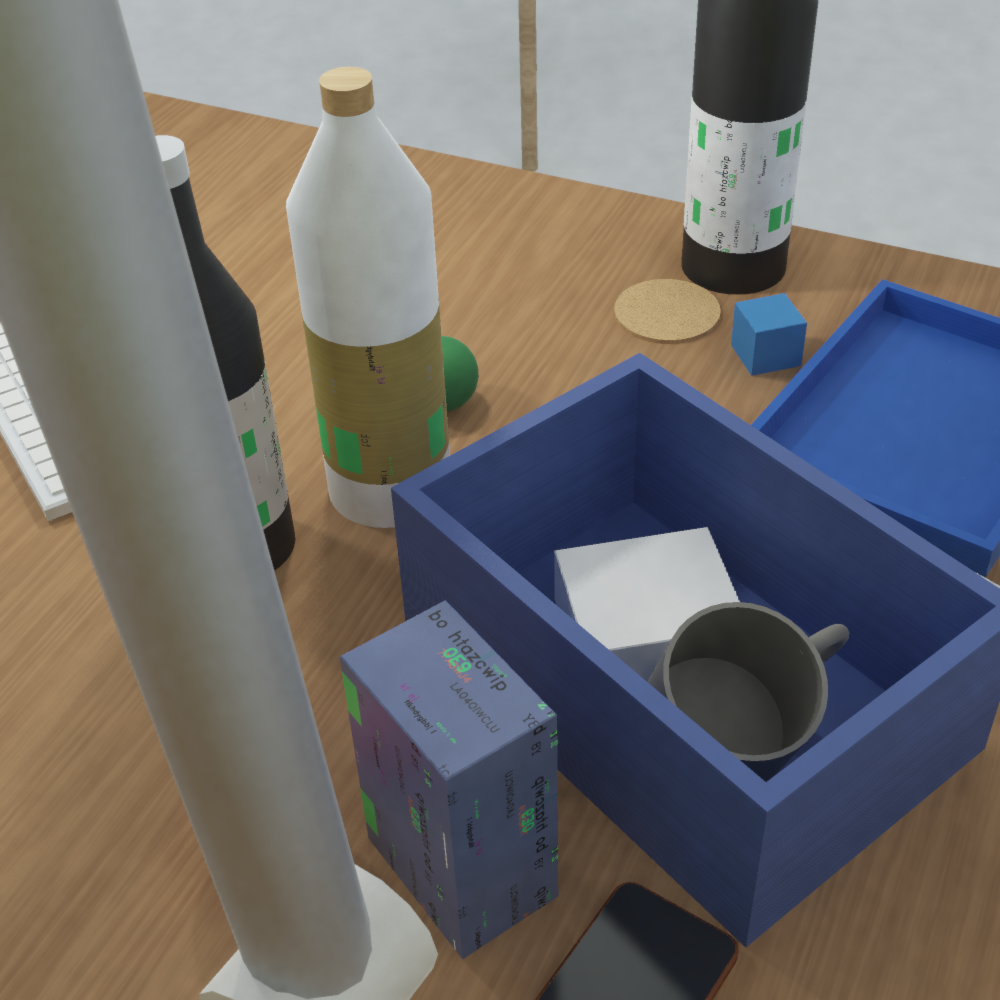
Depth-wise, pixel (705, 458) or the cube @ (768, 334): which comes first? Tell me briefly. The nearer one is pixel (705, 458).
I want to know how far the mug @ (749, 680) is from the box @ (455, 774). Tell me briefly. Around 245 millimetres, point to point.
what depth is the mug @ (749, 680) at
Tell me briefly. Maybe 838 millimetres.
Is the box @ (455, 774) in front of pixel (798, 372), as seen from the camera? Yes
What is the depth value of the bottle @ (368, 303)? Tell me briefly. 878 millimetres.
What is the distance between the camera and pixel (869, 828)? Tell me briefly. Depth: 789 millimetres.
